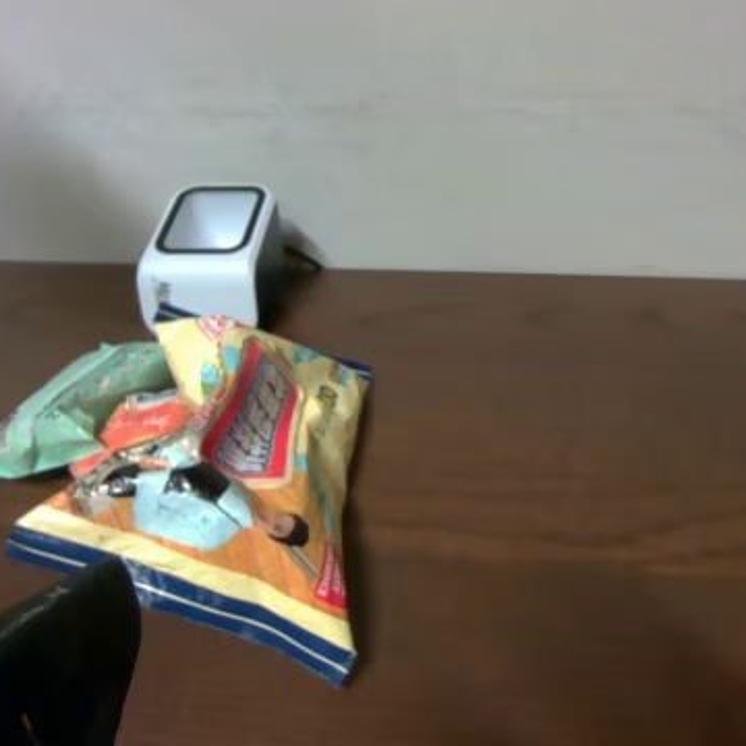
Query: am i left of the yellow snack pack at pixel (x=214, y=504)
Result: no
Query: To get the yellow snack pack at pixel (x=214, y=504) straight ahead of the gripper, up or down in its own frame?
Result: Down.
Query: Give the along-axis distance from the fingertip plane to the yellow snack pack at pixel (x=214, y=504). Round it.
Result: 14 centimetres.
